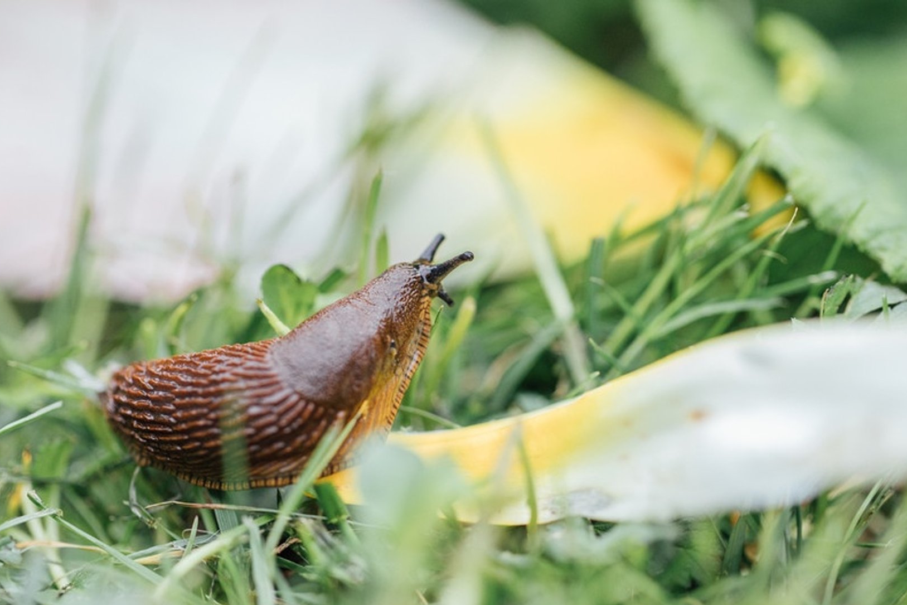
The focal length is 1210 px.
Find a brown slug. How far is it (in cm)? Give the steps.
Pixel: (282, 385)
Edges: (135, 453), (471, 258)
Apparent size = √((471 - 135)² + (453 - 258)²) = 388 px
True size ≈ 5.5 cm
Depth = focal length × true size / apparent size = 1210 × 5.5 / 388 = 17.2 cm
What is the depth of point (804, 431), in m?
0.151
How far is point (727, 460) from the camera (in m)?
0.155
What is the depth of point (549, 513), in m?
0.167
